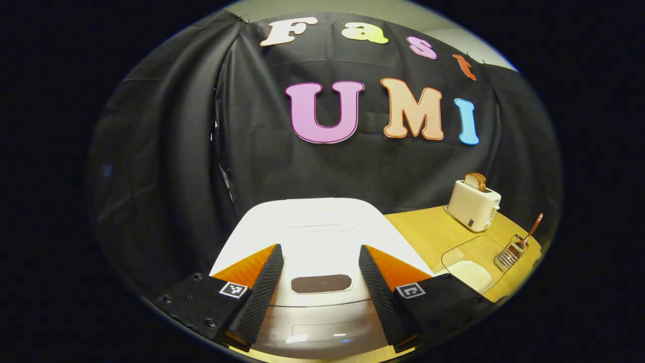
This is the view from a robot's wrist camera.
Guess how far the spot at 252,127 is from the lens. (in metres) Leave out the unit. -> 0.534
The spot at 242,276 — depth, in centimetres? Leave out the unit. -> 8.4
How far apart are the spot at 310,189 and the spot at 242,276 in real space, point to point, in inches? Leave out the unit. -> 22.3
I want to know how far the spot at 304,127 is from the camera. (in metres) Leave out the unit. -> 0.583
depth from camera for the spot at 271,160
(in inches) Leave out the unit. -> 23.1
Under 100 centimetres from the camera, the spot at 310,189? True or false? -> True
